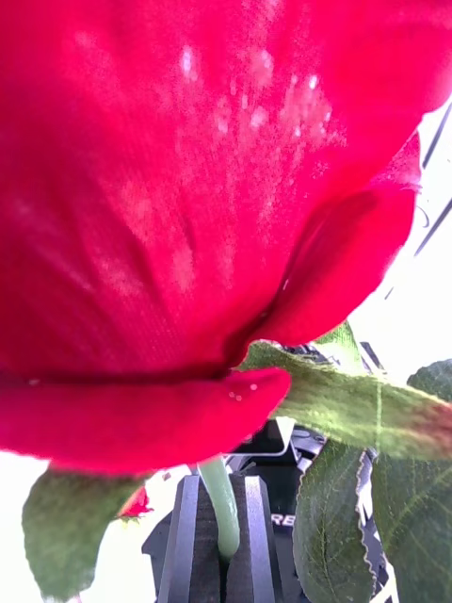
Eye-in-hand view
The camera depth at point x=14, y=540 is 442 mm.
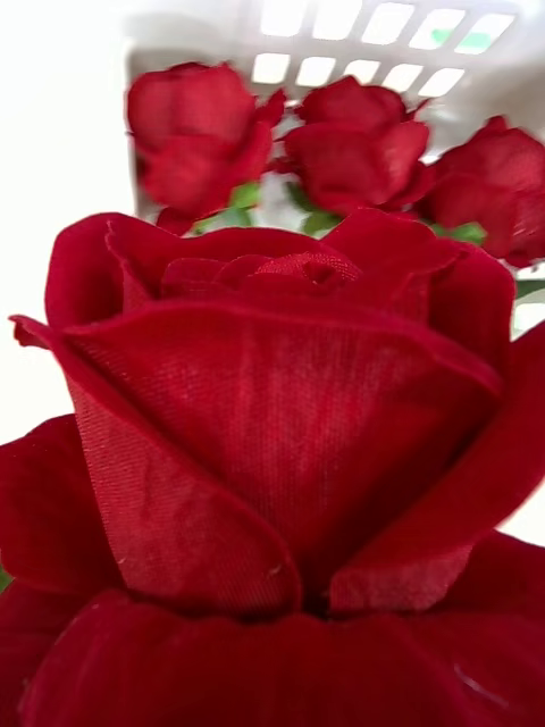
The camera depth at the red flower located at x=274, y=456 is 74 mm.
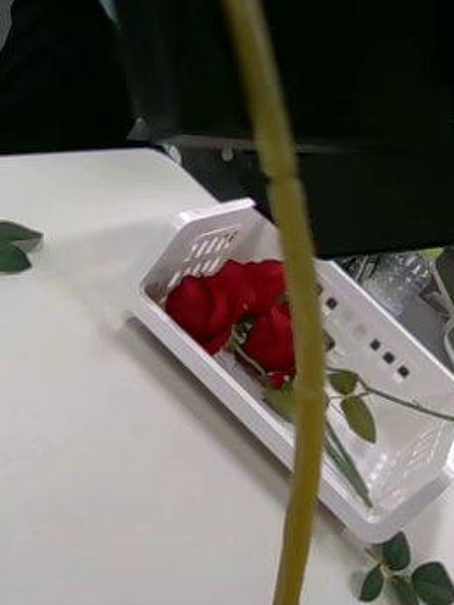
The camera depth at point x=407, y=446 is 805 mm.
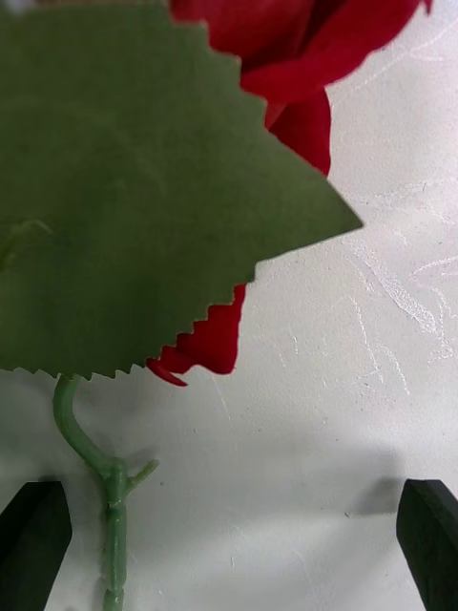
The camera depth at the green stem located at x=113, y=516 is 103 mm.
